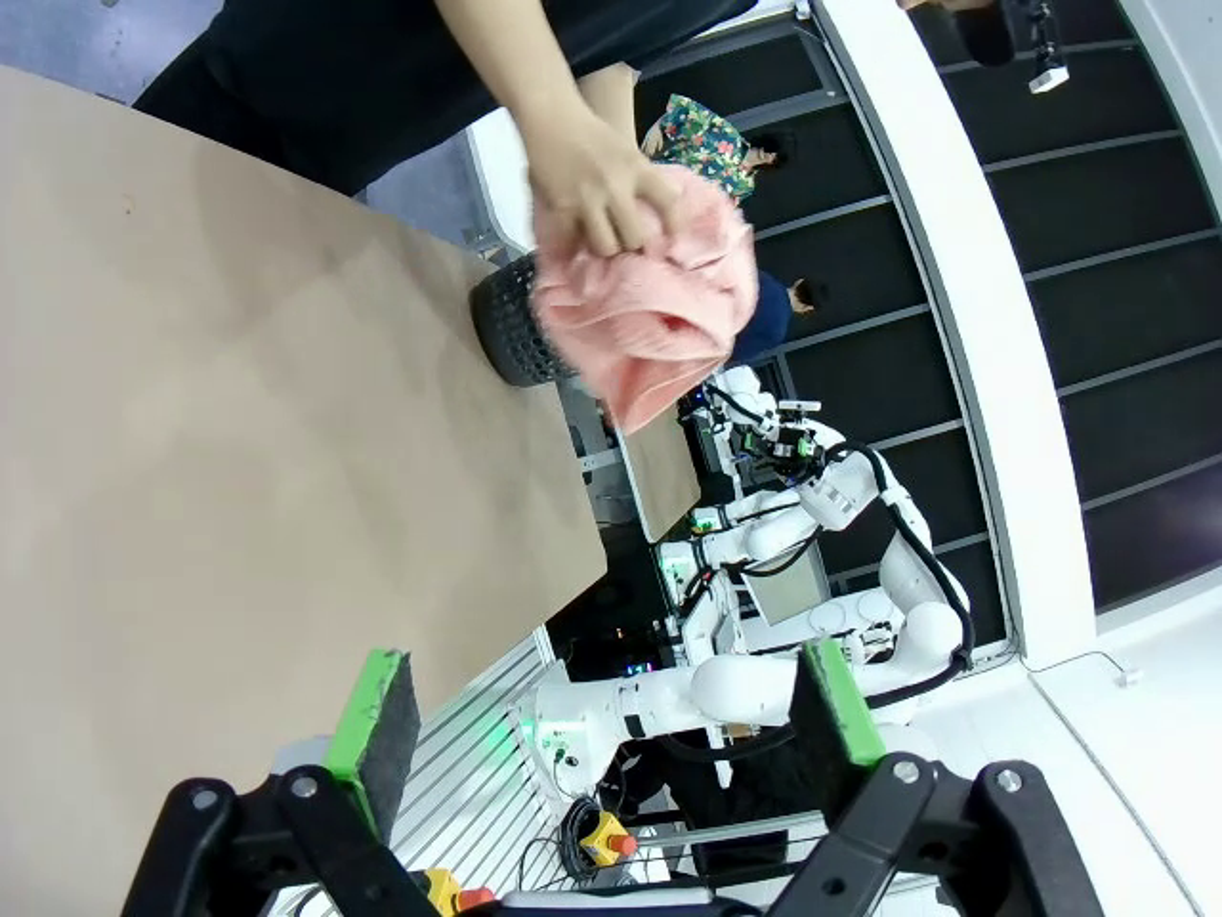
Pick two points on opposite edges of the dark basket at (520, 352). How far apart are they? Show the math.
Real size ≈ 19.2 cm
Opposite edges: (496, 271), (536, 385)
Apparent size = √((536 - 496)² + (385 - 271)²) = 121 px
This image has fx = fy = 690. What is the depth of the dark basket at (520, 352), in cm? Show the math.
Distance from the camera = focal length × real size / apparent size = 690 × 19.2 / 121 = 109.5 cm
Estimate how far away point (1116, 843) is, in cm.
215.5
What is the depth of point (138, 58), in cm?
139.8
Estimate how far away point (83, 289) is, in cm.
37.8
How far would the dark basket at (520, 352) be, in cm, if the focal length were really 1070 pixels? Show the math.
Distance from the camera = focal length × real size / apparent size = 1070 × 19.2 / 121 = 169.8 cm
